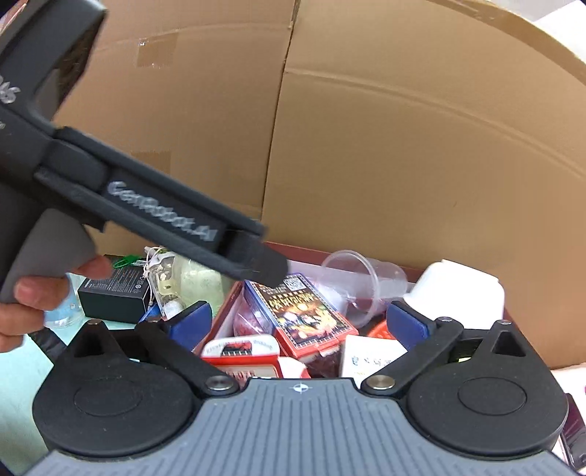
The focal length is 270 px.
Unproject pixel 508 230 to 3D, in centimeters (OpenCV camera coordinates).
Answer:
(25.1, -1.3, 26.3)

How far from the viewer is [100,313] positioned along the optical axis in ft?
0.889

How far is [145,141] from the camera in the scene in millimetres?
302

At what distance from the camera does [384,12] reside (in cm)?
20.8

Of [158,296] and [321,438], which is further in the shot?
[158,296]

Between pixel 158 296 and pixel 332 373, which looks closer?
pixel 332 373

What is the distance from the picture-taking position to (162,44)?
9.82 inches

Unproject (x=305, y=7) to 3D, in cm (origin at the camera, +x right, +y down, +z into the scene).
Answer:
(0.4, -25.7, 21.9)

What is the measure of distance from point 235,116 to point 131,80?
0.176m

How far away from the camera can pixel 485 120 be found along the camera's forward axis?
22.9cm

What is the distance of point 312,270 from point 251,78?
224mm

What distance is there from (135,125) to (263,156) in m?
0.192

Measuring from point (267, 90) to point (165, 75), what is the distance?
142 millimetres

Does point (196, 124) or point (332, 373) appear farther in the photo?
point (196, 124)

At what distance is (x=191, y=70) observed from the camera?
262 millimetres

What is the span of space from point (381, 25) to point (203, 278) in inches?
12.98

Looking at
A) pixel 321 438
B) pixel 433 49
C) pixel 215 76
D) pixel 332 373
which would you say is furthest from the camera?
pixel 215 76

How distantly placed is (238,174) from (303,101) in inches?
4.31

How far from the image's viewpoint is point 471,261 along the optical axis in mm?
285

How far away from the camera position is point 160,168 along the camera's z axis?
1.025 feet

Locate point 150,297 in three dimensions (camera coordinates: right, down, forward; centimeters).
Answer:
(-18.7, 7.1, 29.8)

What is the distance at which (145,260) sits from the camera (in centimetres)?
34.7

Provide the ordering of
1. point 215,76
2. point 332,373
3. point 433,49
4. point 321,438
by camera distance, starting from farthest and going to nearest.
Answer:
1. point 215,76
2. point 433,49
3. point 332,373
4. point 321,438
